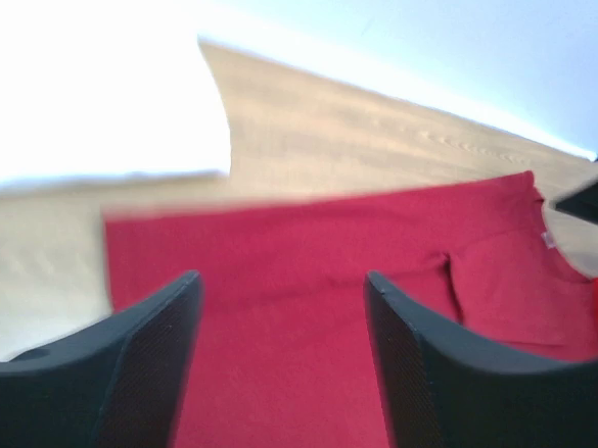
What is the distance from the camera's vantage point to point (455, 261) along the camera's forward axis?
51.3 cm

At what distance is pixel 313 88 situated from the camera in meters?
0.549

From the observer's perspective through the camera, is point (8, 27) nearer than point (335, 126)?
Yes

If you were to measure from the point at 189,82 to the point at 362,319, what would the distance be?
307 mm

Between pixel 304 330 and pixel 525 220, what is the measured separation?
1.438 feet

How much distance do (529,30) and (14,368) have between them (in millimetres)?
689

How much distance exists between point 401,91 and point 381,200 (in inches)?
9.08

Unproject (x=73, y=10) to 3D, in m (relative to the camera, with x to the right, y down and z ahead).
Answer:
(-0.229, -0.217, 0.404)

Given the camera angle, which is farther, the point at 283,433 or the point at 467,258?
the point at 467,258

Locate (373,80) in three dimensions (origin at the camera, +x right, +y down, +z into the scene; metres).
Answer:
(0.114, -0.221, 0.615)

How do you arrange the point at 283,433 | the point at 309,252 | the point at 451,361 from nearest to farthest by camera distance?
the point at 451,361
the point at 283,433
the point at 309,252

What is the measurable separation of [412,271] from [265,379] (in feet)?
0.735

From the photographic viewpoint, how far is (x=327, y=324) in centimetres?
40.1

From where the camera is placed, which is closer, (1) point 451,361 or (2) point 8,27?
(1) point 451,361

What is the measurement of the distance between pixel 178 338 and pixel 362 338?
1.054ft

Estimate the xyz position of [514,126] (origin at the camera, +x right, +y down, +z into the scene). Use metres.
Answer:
(0.404, -0.184, 0.748)

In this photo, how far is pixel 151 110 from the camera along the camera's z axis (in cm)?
37.9

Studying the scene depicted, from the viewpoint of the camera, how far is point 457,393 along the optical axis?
0.208ft

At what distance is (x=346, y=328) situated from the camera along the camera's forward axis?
0.409m

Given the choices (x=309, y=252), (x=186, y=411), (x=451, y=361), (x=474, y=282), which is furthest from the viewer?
(x=474, y=282)

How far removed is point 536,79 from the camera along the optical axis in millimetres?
652

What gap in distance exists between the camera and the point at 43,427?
5.9 centimetres

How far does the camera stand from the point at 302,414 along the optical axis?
353 millimetres
